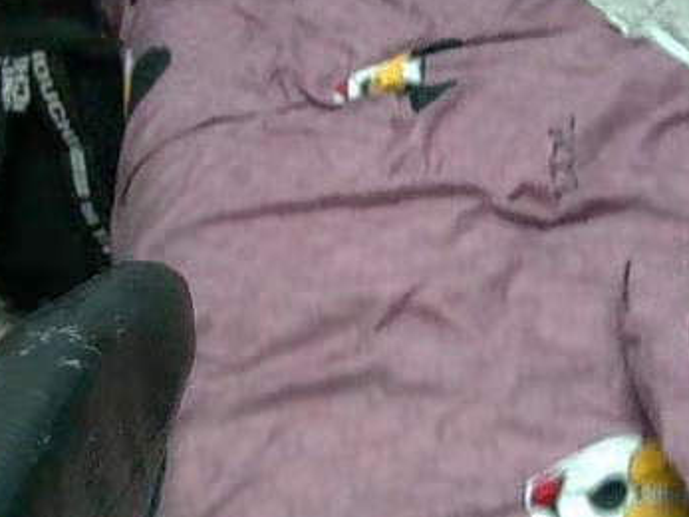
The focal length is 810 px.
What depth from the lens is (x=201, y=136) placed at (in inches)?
27.37

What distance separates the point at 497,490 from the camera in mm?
392

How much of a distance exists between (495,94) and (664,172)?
16.1 centimetres

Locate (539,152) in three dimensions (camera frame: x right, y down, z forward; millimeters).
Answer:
(144, -78, 589)

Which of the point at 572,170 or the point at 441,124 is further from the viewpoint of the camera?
the point at 441,124

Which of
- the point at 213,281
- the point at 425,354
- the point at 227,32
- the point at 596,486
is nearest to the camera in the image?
the point at 596,486

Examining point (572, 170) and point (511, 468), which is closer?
point (511, 468)

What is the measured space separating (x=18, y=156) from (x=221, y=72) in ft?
1.36

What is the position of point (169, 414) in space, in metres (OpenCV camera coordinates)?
(-0.021, 0.019, 0.100)

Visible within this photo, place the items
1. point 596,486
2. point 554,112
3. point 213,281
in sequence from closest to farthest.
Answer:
point 596,486 < point 213,281 < point 554,112

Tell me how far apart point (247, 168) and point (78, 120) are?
496 mm

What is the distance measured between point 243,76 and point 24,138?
0.43 meters

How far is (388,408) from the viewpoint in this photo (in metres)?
0.44

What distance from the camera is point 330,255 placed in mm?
535

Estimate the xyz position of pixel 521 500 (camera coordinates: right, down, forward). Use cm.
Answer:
(8.6, 11.7, 38.6)

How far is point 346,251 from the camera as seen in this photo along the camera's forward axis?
1.761ft

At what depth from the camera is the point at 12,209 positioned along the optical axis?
1.07 meters

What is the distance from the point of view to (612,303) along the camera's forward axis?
48.2 cm

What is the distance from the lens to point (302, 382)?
1.508 feet

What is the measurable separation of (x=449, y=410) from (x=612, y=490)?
0.305 ft

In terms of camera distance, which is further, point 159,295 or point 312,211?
point 312,211

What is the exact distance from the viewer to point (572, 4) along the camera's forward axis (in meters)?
0.82

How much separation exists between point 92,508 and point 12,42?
3.527 ft
